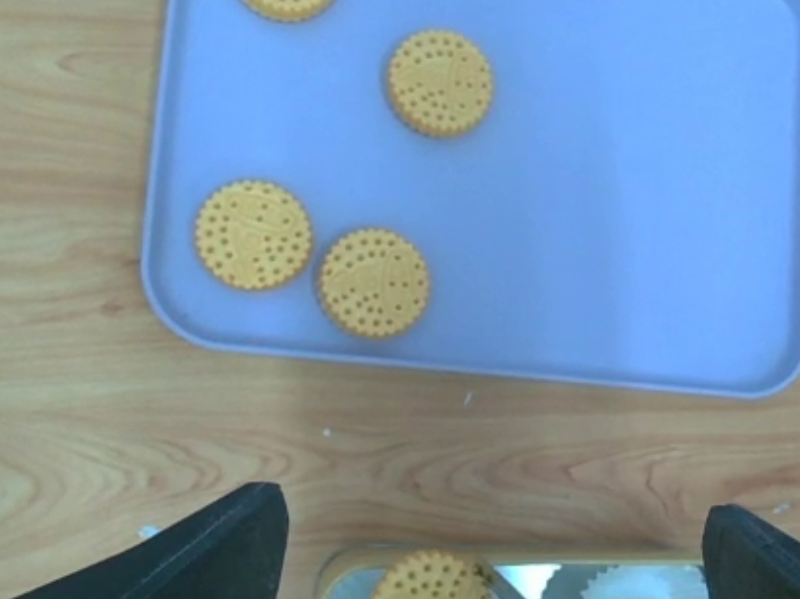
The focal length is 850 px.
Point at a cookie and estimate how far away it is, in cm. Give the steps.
Position in the image: (436, 67)
Endpoints: (440, 30), (440, 135)
Apparent size = 135 - 30 = 105 px
True size ~ 4.9 cm
Distance from the camera = focal length * true size / apparent size = 850 * 4.9 / 105 = 39.7 cm
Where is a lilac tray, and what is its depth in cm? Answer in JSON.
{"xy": [609, 217], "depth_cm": 40.1}
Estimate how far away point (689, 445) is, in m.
0.406
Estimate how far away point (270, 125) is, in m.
0.368
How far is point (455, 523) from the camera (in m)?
0.378
